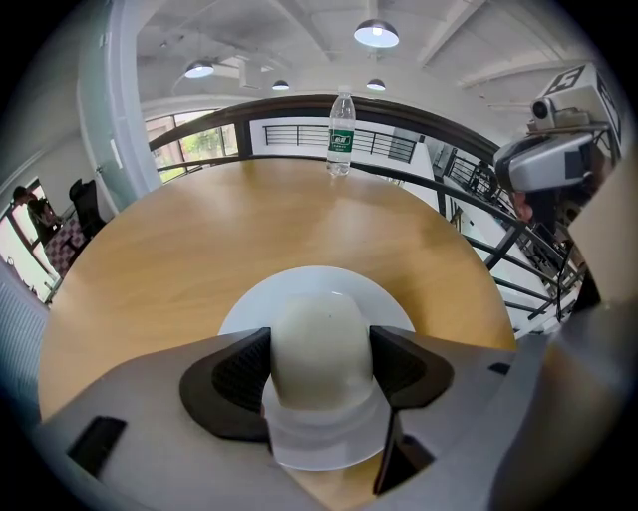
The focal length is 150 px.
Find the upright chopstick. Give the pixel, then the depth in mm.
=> Not visible
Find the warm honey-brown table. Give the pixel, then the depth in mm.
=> <179, 240>, 180 millimetres
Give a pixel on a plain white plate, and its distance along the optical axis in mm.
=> <262, 298>, 119 millimetres
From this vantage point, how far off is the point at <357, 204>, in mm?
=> 266
